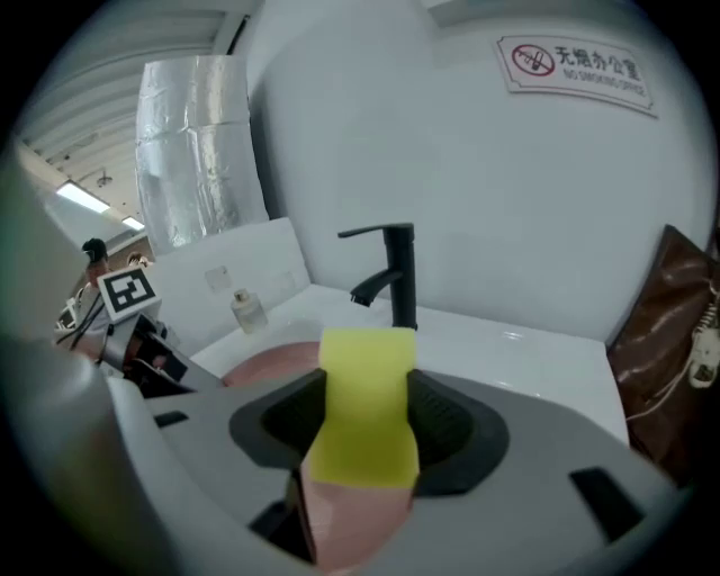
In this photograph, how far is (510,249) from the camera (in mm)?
211

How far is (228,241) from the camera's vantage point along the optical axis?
0.364m

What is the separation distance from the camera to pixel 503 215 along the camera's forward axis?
200mm

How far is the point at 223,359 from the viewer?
28.4cm

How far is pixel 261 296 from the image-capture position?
439mm

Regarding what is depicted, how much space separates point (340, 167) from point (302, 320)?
369 millimetres

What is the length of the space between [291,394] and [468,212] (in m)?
0.306

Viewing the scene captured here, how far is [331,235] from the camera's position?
442 mm

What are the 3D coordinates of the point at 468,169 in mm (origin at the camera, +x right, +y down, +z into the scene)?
(155, -180, 204)

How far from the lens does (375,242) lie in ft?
1.200

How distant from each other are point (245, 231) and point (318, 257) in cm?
22.3

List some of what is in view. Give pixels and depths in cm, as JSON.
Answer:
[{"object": "black tap", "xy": [394, 270], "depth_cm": 22.4}, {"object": "yellow scrubber", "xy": [366, 377], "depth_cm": 10.1}]

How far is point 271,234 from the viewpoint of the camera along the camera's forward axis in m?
0.443

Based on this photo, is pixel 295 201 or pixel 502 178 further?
pixel 295 201

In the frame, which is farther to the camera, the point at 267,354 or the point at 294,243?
the point at 294,243

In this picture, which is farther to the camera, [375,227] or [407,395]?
[375,227]

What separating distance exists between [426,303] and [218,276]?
50.7cm

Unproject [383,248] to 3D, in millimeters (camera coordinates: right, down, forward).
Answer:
(36, -86, 359)
